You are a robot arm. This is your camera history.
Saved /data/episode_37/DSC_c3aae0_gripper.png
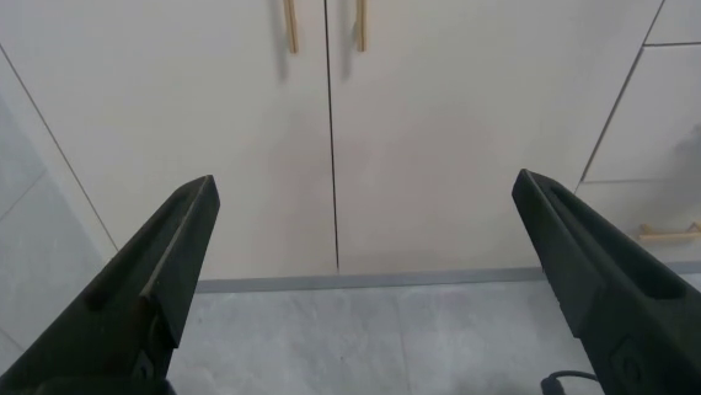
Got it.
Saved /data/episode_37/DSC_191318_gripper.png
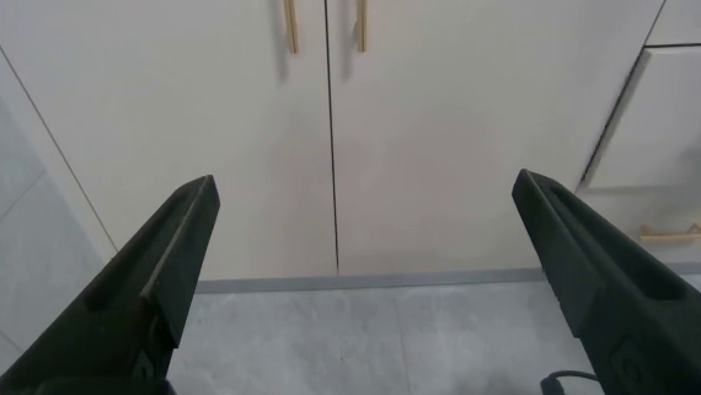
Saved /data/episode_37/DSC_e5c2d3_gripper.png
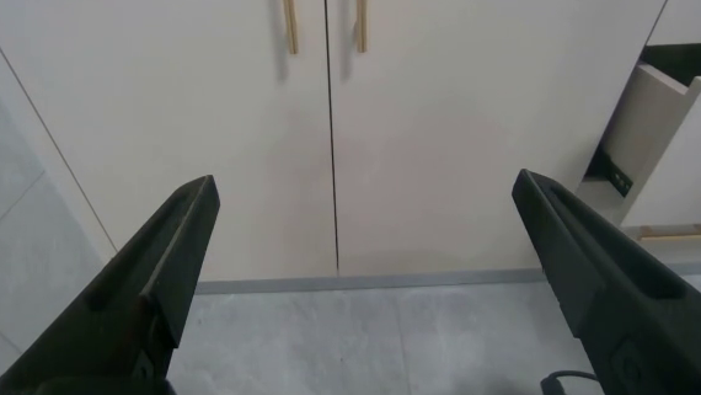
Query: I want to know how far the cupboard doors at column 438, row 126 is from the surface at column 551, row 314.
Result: 51.1 centimetres.
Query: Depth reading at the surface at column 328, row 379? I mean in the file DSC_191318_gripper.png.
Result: 71.7 centimetres.
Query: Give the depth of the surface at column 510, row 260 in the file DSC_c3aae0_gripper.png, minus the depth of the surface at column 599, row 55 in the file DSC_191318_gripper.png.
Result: 25.2 centimetres.
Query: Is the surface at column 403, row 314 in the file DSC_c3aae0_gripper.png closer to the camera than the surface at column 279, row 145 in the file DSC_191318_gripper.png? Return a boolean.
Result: False
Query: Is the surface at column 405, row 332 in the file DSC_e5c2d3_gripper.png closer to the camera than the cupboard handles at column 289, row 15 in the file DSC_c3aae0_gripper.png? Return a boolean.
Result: False
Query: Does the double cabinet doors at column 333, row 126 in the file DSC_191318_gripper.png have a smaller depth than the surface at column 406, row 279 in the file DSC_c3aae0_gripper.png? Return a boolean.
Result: True
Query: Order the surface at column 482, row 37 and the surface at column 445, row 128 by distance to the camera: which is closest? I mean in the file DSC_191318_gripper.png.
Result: The surface at column 482, row 37.
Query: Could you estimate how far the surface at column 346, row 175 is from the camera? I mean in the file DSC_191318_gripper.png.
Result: 61.2 centimetres.
